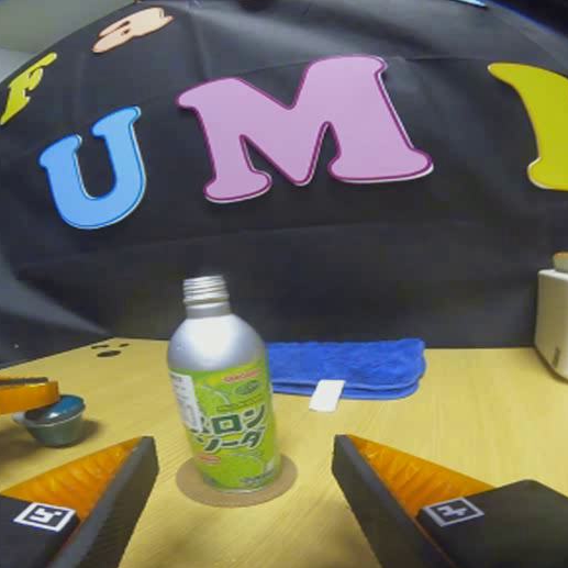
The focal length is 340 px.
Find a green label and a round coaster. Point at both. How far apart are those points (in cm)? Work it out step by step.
Green label: pixel (225, 396), depth ≈ 19.1 cm
Round coaster: pixel (197, 489), depth ≈ 23.1 cm
Gap in the image plane ≈ 10.0 cm
Depth gap = 23.1 - 19.1 = 4.0 cm
Distance = sqrt(gap in the image plane^2 + depth gap^2) = sqrt(10.0^2 + 4.0^2) = 10.8 cm
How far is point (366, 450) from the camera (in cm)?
12.7
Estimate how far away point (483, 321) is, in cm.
41.2
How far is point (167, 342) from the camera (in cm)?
70.1
